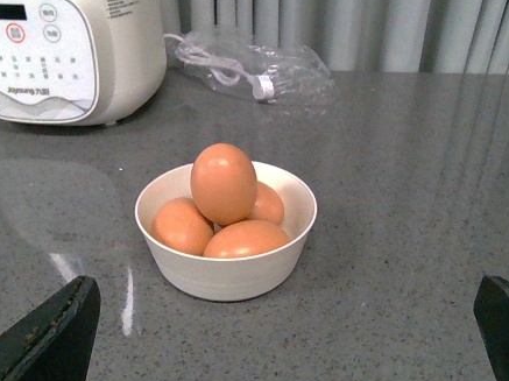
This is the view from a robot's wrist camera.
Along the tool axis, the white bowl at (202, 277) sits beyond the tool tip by 136 millimeters.
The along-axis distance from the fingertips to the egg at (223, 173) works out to 172 millimeters.
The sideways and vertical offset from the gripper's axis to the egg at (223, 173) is 19 millimeters to the left and 65 millimeters down.
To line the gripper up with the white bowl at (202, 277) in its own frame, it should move 31 millimeters to the left and 117 millimeters down.
